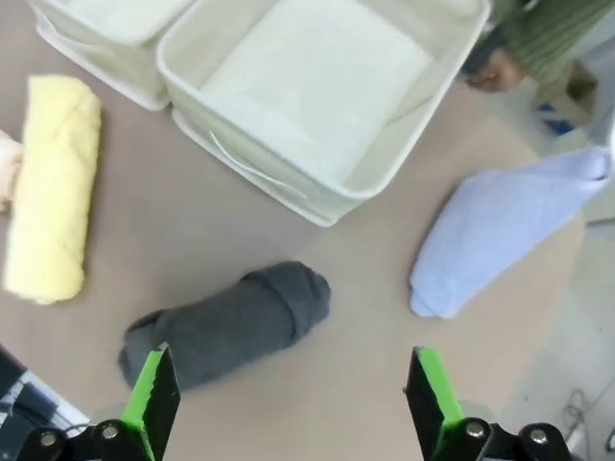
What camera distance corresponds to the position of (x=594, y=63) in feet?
4.983

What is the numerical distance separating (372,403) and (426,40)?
1.458 ft

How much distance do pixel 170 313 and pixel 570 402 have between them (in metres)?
1.901

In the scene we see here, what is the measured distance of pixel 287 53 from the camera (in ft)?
1.559

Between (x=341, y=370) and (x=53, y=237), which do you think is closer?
(x=53, y=237)

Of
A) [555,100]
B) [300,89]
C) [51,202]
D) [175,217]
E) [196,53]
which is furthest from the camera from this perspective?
[555,100]

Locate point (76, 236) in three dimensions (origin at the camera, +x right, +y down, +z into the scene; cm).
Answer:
(-22.0, 0.4, 36.7)

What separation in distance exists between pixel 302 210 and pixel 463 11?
0.937 feet

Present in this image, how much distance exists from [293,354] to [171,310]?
14.2cm

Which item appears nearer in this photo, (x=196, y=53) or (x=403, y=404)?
(x=196, y=53)

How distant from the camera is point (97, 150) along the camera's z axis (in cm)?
39.7

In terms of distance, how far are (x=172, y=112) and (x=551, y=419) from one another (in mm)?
1893

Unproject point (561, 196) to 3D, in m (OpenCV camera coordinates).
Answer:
(0.240, -0.034, 0.354)

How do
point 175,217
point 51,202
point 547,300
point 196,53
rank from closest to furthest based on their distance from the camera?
point 51,202 < point 196,53 < point 175,217 < point 547,300

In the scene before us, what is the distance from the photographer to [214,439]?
16.51 inches

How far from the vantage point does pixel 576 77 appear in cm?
147.2

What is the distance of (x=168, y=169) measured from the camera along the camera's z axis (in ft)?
1.442

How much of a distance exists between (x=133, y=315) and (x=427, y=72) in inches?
17.30

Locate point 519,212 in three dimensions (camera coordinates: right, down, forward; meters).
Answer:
(0.209, -0.018, 0.386)

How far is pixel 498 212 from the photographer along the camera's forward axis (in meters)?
0.405

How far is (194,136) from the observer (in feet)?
1.442

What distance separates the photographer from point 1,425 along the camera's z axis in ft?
1.560
